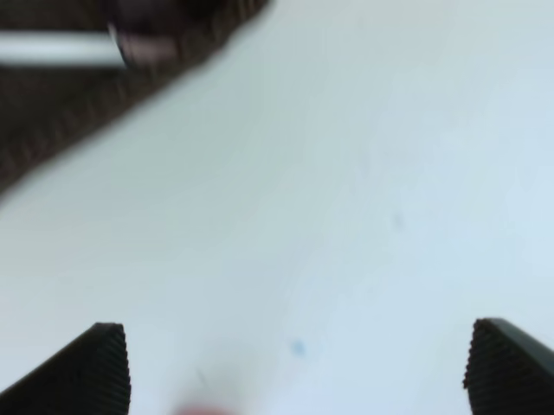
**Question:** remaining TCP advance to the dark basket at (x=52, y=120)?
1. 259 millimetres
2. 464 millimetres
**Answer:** 1

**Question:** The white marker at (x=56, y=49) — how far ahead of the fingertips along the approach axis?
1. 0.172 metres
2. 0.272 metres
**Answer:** 2

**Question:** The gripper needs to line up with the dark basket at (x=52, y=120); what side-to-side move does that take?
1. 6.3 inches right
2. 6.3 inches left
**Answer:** 2

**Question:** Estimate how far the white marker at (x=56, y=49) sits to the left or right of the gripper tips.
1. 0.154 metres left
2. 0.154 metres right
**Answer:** 1

